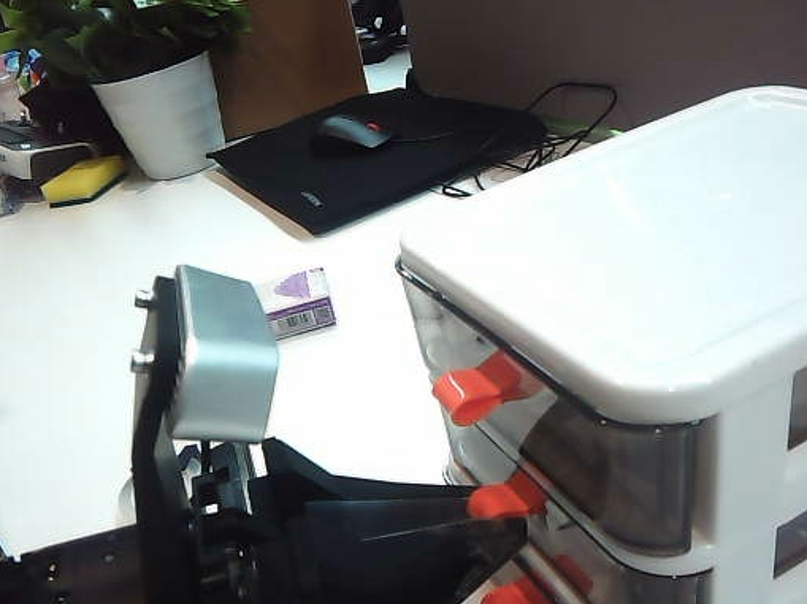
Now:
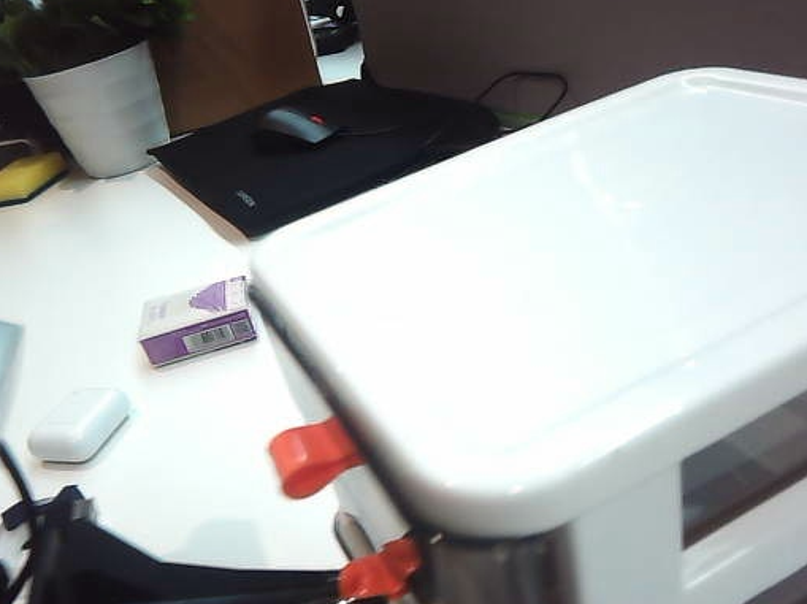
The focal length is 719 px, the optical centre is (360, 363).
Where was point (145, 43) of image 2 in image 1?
[205, 53]
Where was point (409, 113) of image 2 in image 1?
[459, 120]
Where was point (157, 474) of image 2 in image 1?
hidden
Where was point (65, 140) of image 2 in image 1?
[128, 143]
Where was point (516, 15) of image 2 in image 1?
[567, 30]
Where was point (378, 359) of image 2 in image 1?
[545, 308]
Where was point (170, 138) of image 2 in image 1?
[225, 143]
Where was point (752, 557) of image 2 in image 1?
out of view
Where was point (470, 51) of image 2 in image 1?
[520, 63]
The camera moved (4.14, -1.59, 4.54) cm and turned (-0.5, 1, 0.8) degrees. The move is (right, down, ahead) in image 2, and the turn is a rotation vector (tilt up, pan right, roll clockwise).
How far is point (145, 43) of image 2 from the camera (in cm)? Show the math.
In image 1: (205, 53)
Lens distortion: small
With the camera's turn undone = (205, 53) rotated by (0.5, -1, -0.8) degrees = (187, 47)
Shift in x = 187 - 145 = 42 px
Pixels from centre = 187 - 360 = -173 px
Depth = (focal length * move right - pixels from centre * move ahead) / shift = (719 * 4.14 - (-173) * 4.54) / 42 = (2976.66 - (-785.42)) / 42 = 3762.08 / 42 = 89.6 cm
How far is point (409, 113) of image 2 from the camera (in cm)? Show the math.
In image 1: (459, 120)
Lens distortion: small
With the camera's turn undone = (459, 120) rotated by (0.5, -1, -0.8) degrees = (443, 112)
Shift in x = 443 - 409 = 34 px
Pixels from centre = 443 - 360 = 83 px
Depth = (focal length * move right - pixels from centre * move ahead) / shift = (719 * 4.14 - 83 * 4.54) / 34 = (2976.66 - 376.82) / 34 = 2599.84 / 34 = 76.5 cm
